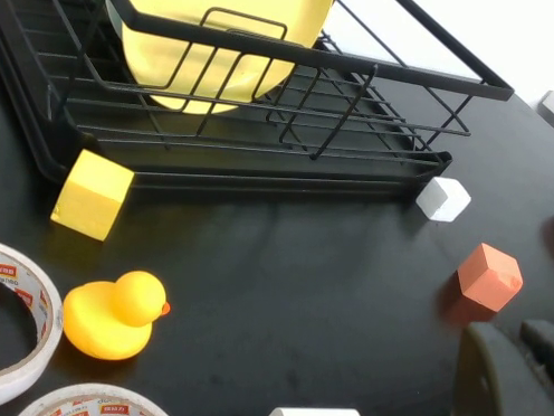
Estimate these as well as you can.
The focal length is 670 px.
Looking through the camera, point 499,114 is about 40.9 in away.
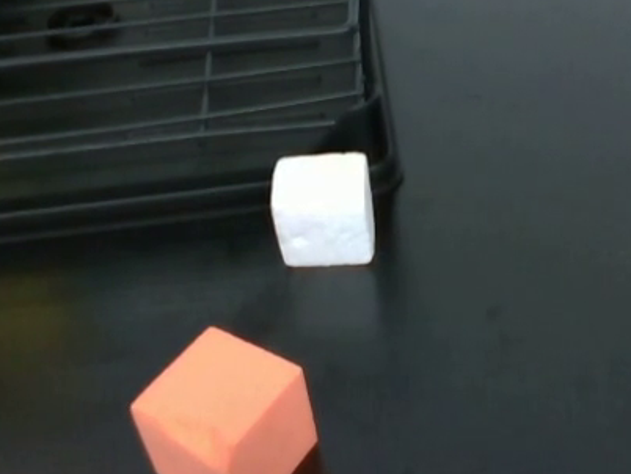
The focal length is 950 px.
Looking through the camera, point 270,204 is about 15.6 in away.
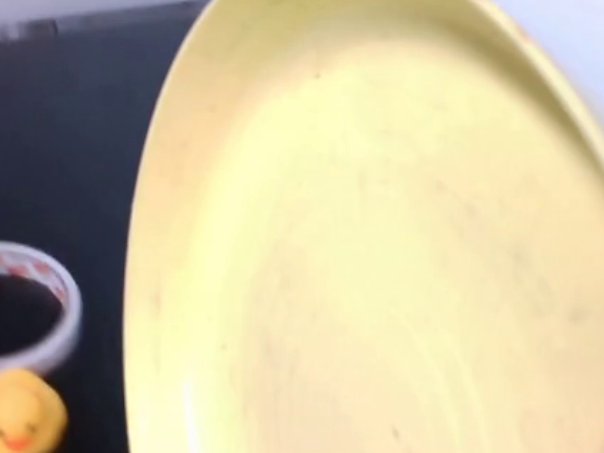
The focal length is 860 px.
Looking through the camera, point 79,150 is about 23.5 in away.
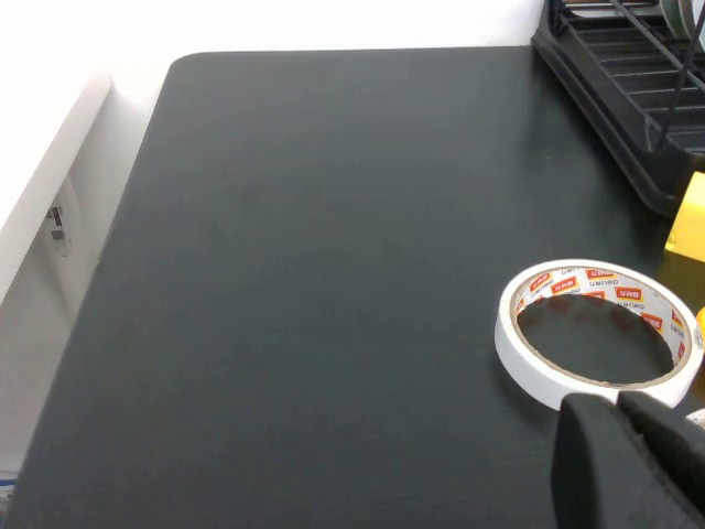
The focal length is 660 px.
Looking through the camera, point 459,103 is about 21.0 in away.
